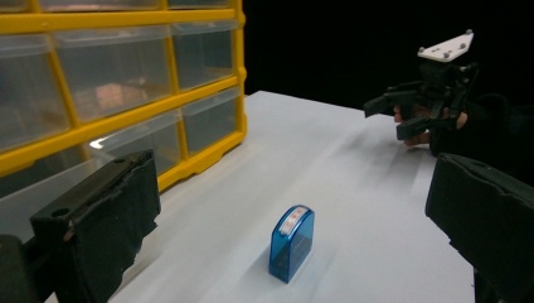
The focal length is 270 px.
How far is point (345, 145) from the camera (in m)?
0.489
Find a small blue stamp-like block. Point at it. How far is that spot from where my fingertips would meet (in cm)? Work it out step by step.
Where the fingertips would meet: pixel (290, 169), depth: about 11.4 cm
Small blue stamp-like block: pixel (291, 237), depth: about 23.0 cm
Ahead = object depth - fingertip depth = 23.0 - 11.4 = 11.6 cm
Right of the fingertips: about 1.1 cm
Down from the fingertips: about 6.5 cm
Total distance = sqrt(ahead^2 + right^2 + down^2) = sqrt(11.6^2 + 1.1^2 + 6.5^2) = 13.3 cm
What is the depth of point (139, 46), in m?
0.282
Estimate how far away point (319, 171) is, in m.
0.418
